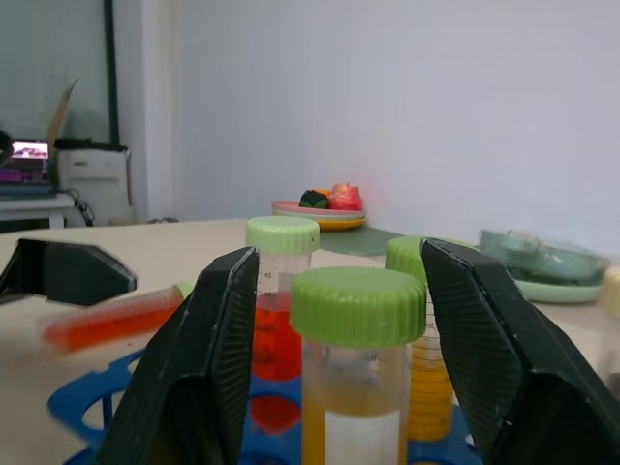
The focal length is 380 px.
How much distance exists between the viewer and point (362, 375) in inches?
3.51

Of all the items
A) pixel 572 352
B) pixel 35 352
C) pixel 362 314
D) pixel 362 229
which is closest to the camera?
pixel 572 352

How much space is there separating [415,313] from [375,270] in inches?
0.87

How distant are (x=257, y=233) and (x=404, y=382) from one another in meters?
0.099

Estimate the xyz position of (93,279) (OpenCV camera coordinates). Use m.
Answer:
(-0.094, 0.021, 0.166)

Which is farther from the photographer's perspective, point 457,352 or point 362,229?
point 362,229

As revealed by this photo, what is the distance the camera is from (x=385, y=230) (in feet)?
2.555

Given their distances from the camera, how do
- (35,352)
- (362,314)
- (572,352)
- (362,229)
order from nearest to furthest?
(572,352)
(362,314)
(35,352)
(362,229)

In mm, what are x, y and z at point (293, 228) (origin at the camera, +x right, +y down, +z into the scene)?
(-6, -1, 168)

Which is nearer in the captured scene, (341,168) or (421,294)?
(421,294)

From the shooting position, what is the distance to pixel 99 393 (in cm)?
15.8

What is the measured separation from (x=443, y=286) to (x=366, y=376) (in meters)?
0.028

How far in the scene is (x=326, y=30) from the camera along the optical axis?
0.821 metres

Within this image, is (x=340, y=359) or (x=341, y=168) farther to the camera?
(x=341, y=168)

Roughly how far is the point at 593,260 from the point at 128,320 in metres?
0.496

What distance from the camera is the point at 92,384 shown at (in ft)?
0.535

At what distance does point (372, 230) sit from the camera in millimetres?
773

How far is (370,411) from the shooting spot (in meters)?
0.091

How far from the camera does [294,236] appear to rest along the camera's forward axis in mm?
167

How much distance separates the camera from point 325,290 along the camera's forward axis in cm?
8.9

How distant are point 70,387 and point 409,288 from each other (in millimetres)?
152

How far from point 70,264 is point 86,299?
1.7 centimetres

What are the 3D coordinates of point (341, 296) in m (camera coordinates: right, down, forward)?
(0.008, 0.015, 0.086)
